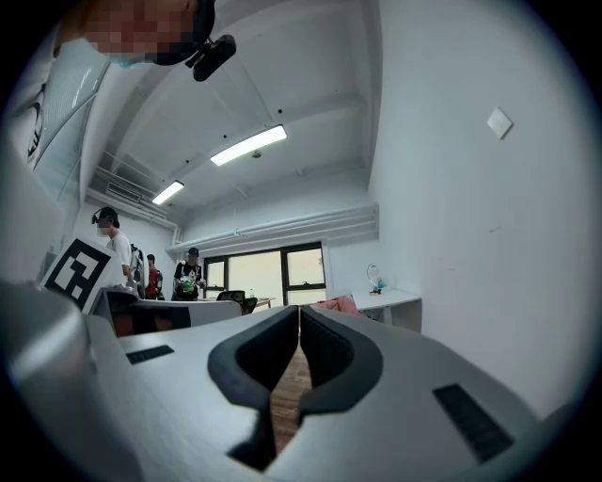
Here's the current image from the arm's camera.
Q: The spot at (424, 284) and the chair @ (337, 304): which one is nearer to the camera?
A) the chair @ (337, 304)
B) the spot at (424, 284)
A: B) the spot at (424, 284)
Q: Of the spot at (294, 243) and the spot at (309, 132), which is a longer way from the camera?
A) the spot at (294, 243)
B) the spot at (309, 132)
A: A) the spot at (294, 243)
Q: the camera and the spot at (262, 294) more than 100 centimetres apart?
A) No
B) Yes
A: B) Yes
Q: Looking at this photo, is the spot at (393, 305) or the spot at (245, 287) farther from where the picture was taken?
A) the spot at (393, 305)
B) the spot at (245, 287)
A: B) the spot at (245, 287)
